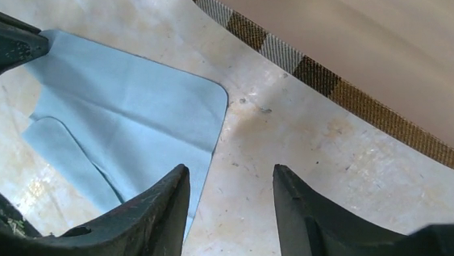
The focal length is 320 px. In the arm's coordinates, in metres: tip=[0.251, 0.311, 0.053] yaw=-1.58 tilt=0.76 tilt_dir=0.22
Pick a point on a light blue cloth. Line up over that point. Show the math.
Light blue cloth: pixel (118, 117)
Where the gripper would land: (248, 152)
Offset right in the picture ~ -0.085 m
Offset up in the picture ~ 0.018 m
Picture right, in the arm's axes = (cos(yaw), sin(yaw)) = (cos(-1.58), sin(-1.58)) = (-0.009, -1.000)
Picture up, in the arm's axes = (-sin(yaw), cos(yaw)) = (1.000, -0.009)
Move = offset right * picture right + offset up * picture up = -0.085 * (-0.009, -1.000) + 0.018 * (1.000, -0.009) = (0.019, 0.085) m
Goal = tip + move = (0.251, 0.311) + (0.019, 0.085) = (0.270, 0.396) m
Distance to move = sqrt(0.019**2 + 0.085**2) = 0.087 m
Already lined up (within 0.02 m)? 0.087 >= 0.02, so no
